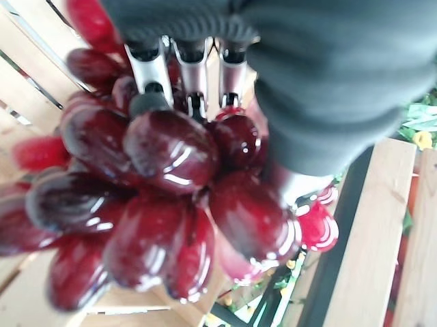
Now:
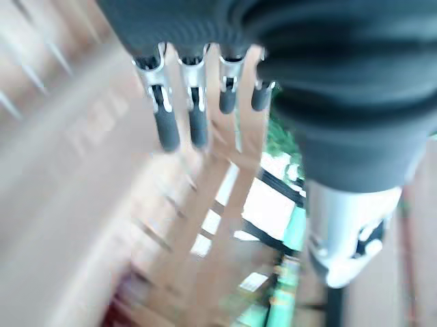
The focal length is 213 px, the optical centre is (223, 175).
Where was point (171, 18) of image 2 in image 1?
on the gripper
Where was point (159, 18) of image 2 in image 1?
on the gripper
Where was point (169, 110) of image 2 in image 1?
moved
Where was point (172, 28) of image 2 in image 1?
on the gripper
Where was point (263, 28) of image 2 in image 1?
on the gripper
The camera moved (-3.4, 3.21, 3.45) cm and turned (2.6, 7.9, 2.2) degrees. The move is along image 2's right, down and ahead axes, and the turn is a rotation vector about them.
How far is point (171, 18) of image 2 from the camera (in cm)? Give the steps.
Same point in image 1: it moves with the camera, so can't triangulate
Estimated depth: about 6.8 cm
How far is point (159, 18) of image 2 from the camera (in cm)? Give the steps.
Same point in image 1: it moves with the camera, so can't triangulate
Estimated depth: about 6.9 cm
